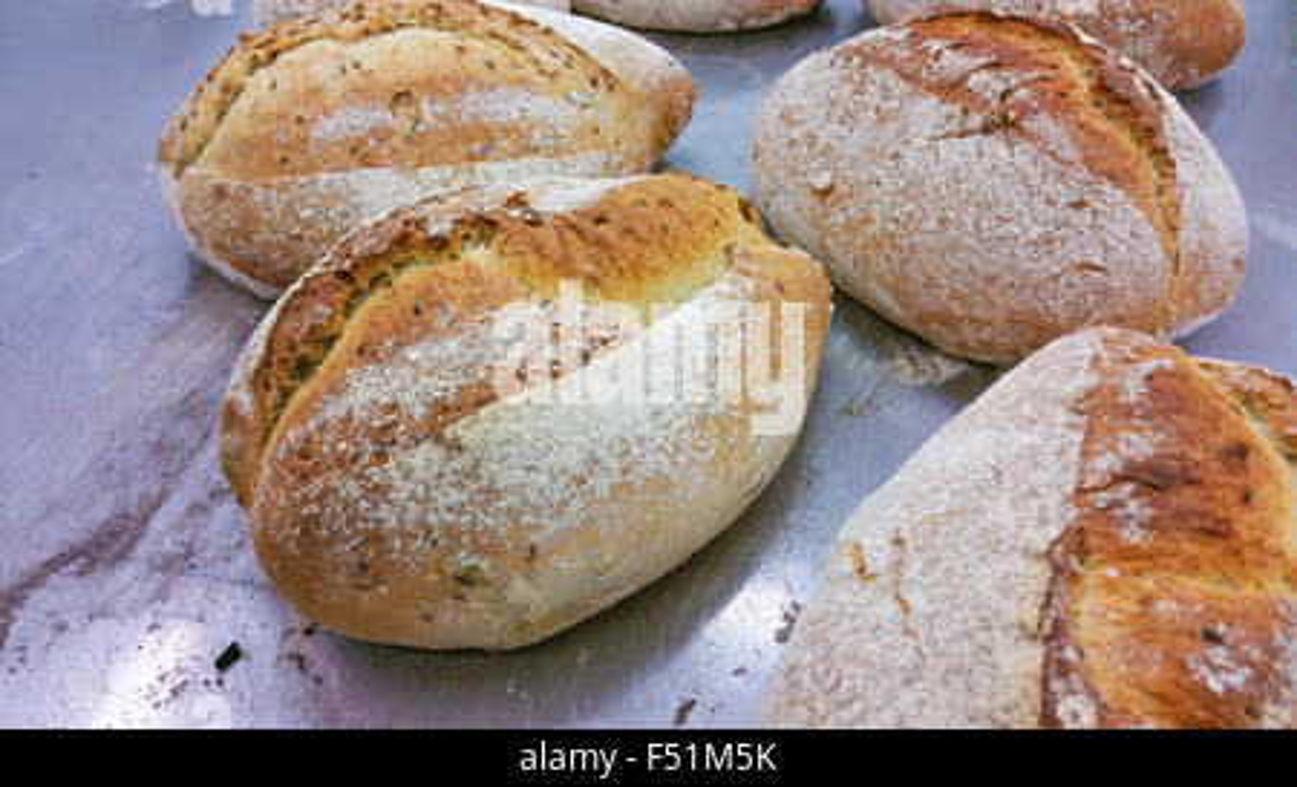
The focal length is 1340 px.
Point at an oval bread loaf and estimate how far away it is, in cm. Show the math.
Position in the image: (508, 422)
Opposite edges: (255, 520), (825, 278)
Span in the image = √((825 − 255)² + (520 − 278)²) = 619 px
Actual span ≈ 23.0 cm
Depth = focal length × actual span ÷ span in the image = 1340 × 23.0 ÷ 619 = 49.8 cm
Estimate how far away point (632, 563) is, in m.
0.502
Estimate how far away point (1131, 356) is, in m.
0.462
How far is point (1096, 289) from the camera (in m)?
0.568
